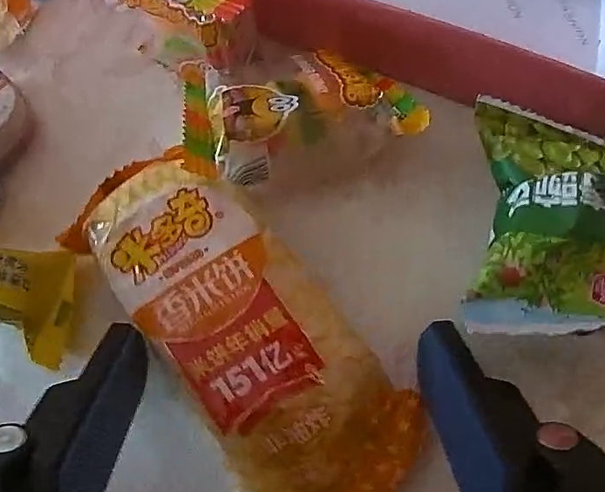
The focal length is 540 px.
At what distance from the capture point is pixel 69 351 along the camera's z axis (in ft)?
0.421

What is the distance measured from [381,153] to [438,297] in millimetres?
44

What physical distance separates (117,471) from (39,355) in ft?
0.114

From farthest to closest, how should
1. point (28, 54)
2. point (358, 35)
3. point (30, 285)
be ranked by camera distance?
1. point (28, 54)
2. point (358, 35)
3. point (30, 285)

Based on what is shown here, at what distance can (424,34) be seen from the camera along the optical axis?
0.133 metres

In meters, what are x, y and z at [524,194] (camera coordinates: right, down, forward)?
(0.049, -0.010, 0.110)

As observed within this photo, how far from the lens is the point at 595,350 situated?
0.413 ft

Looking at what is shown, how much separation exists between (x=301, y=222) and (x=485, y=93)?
0.064 metres

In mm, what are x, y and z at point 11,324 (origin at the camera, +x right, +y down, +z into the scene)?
(-74, 22, 122)

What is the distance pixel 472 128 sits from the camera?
152 millimetres

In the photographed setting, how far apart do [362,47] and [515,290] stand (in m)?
0.084

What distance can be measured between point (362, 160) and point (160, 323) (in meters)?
0.065

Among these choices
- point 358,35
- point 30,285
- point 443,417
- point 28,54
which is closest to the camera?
point 443,417

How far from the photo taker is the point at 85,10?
0.176m

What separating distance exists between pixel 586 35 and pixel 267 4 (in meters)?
0.117

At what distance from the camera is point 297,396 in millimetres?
104

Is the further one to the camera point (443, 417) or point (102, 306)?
point (102, 306)

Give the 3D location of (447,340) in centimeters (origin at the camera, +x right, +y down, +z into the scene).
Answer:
(2.9, 2.0, 10.5)

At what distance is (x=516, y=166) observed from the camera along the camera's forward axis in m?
0.121

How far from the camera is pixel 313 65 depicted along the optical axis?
13.5 cm

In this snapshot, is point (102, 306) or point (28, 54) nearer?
point (102, 306)

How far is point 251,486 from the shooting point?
10.2 cm

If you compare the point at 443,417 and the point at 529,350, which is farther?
the point at 529,350
